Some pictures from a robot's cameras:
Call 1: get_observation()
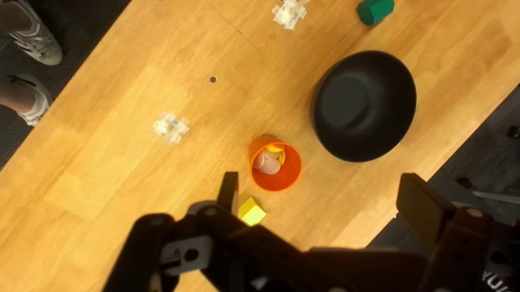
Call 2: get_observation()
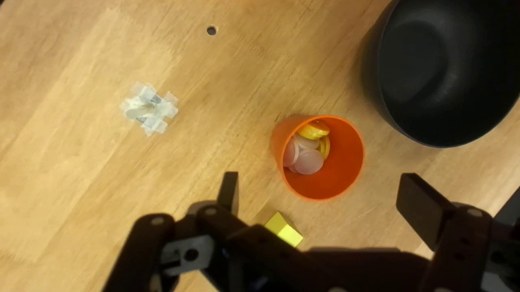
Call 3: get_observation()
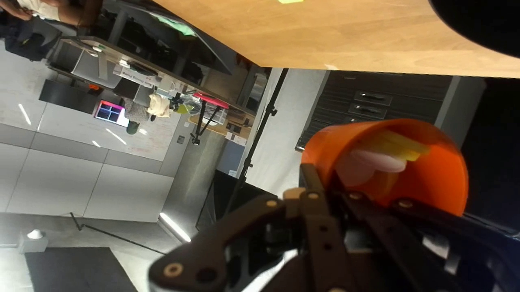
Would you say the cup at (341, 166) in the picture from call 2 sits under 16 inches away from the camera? Yes
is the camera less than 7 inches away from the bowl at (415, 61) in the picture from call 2 No
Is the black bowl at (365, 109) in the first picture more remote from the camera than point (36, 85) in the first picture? No
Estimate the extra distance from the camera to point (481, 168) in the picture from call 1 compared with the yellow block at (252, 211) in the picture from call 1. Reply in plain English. 43.1 inches behind.
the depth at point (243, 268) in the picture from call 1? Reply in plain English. Depth: 3.8 inches.
